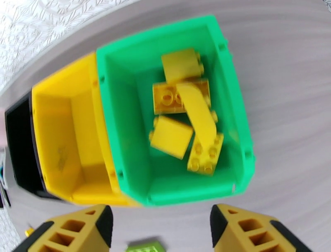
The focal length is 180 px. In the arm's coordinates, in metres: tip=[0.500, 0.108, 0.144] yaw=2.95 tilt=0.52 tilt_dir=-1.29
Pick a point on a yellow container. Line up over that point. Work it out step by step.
Yellow container: pixel (54, 124)
Going straight down, the gripper lands at: (190, 170)
Error right in the image: about -0.183 m
Error up in the image: about 0.052 m
Image right, in the arm's axes = (cos(yaw), sin(yaw)) = (cos(2.95), sin(2.95)) = (-0.982, 0.190)
Image up, in the arm's axes = (-sin(yaw), cos(yaw)) = (-0.190, -0.982)
Move = error right * image right + error up * image up = -0.183 * (-0.982, 0.190) + 0.052 * (-0.190, -0.982) = (0.170, -0.086) m
Target = tip + move = (0.500, 0.108) + (0.170, -0.086) = (0.670, 0.022) m
Length of the move = sqrt(0.170^2 + (-0.086)^2) = 0.191 m
Lined up before moving (within 0.02 m)? 0.191 >= 0.02, so no
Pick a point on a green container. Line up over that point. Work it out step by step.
Green container: pixel (120, 137)
Going straight down, the gripper lands at: (190, 170)
Error right in the image: about -0.056 m
Error up in the image: about 0.039 m
Image right, in the arm's axes = (cos(yaw), sin(yaw)) = (cos(2.95), sin(2.95)) = (-0.982, 0.190)
Image up, in the arm's axes = (-sin(yaw), cos(yaw)) = (-0.190, -0.982)
Move = error right * image right + error up * image up = -0.056 * (-0.982, 0.190) + 0.039 * (-0.190, -0.982) = (0.048, -0.049) m
Target = tip + move = (0.500, 0.108) + (0.048, -0.049) = (0.548, 0.059) m
Length of the move = sqrt(0.048^2 + (-0.049)^2) = 0.069 m
Lined up before moving (within 0.02 m)? 0.069 >= 0.02, so no
